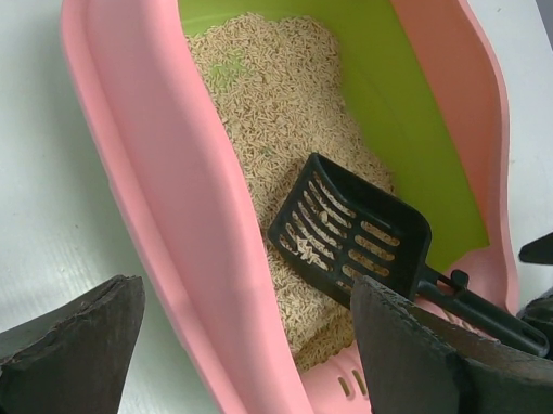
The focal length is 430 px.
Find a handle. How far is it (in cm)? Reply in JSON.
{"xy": [465, 303], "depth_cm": 30.9}
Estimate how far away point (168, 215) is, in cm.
22.2
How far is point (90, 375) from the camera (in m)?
0.105
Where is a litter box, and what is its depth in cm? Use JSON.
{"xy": [424, 92], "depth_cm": 35.2}
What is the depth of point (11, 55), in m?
0.281
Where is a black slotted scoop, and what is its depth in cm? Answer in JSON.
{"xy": [337, 230], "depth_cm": 33.8}
